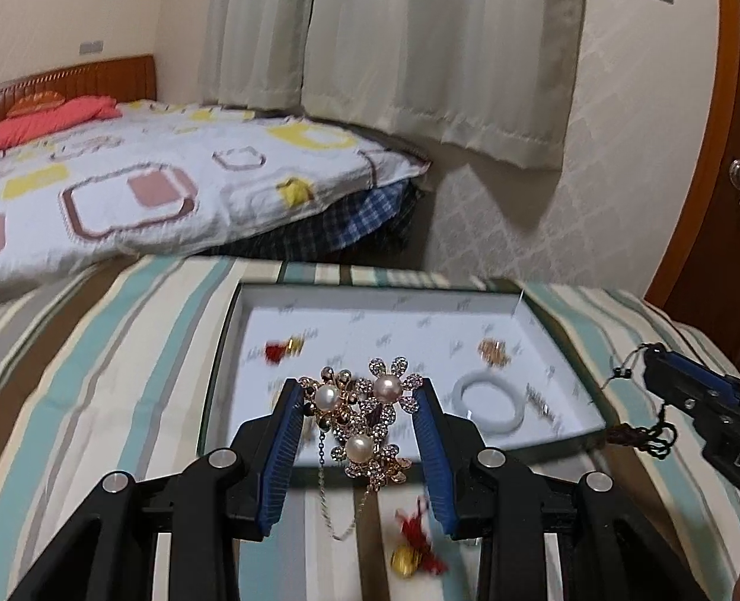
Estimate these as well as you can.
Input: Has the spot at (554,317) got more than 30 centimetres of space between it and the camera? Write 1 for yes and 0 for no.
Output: 1
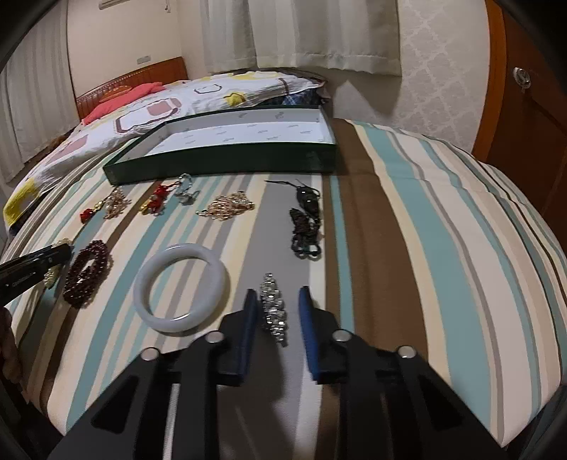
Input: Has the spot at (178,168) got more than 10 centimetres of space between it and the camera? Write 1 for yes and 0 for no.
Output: 1
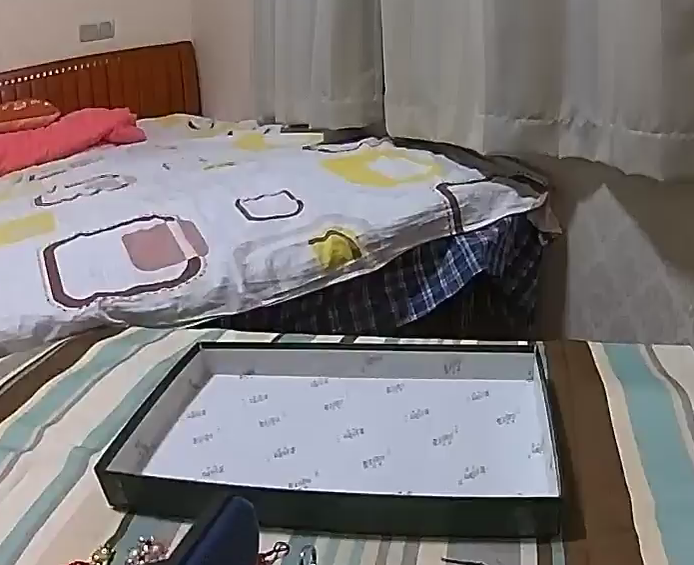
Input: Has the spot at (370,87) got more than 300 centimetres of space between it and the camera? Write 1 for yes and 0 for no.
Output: 0
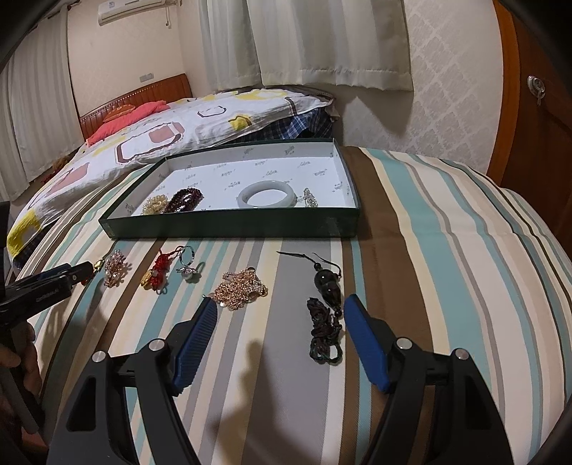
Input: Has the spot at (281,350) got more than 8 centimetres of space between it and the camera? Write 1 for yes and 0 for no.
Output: 1
